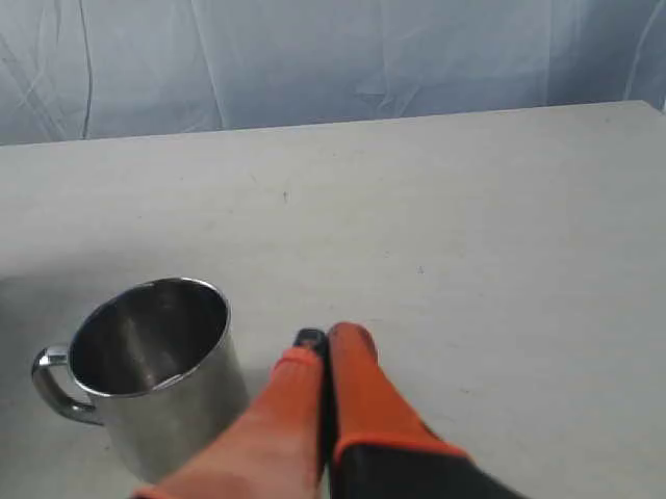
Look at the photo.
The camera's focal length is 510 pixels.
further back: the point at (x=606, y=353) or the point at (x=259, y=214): The point at (x=259, y=214)
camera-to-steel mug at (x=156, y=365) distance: 32 cm
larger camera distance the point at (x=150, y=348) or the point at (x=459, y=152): The point at (x=459, y=152)
